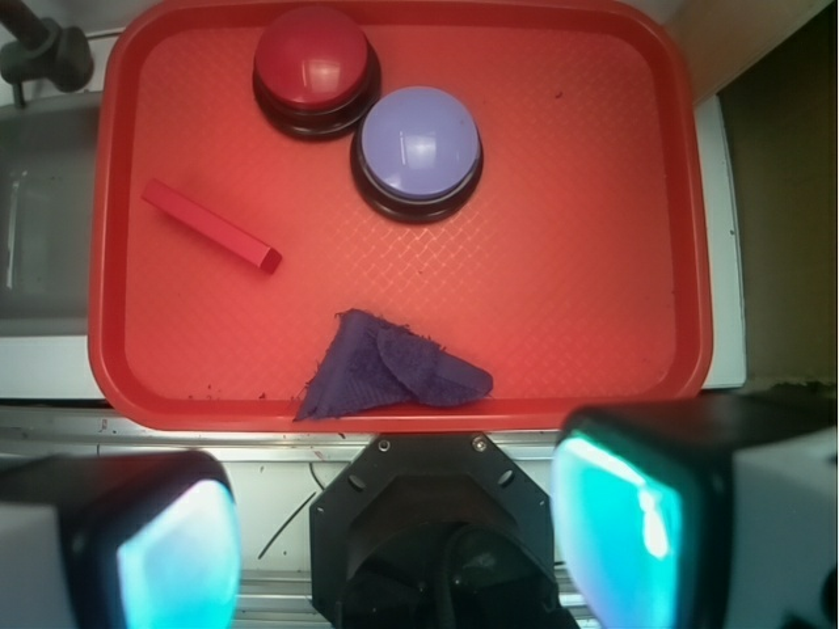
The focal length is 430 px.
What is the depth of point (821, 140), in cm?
22.3
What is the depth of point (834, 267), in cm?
22.3
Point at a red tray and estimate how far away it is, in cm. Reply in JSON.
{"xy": [590, 262], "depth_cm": 29.1}
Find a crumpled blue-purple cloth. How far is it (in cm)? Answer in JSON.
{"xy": [393, 367], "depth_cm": 26.2}
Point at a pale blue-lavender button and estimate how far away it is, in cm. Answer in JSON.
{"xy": [418, 147], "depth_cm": 25.3}
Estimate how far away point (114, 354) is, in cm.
27.5
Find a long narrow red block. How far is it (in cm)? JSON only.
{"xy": [210, 226], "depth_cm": 25.9}
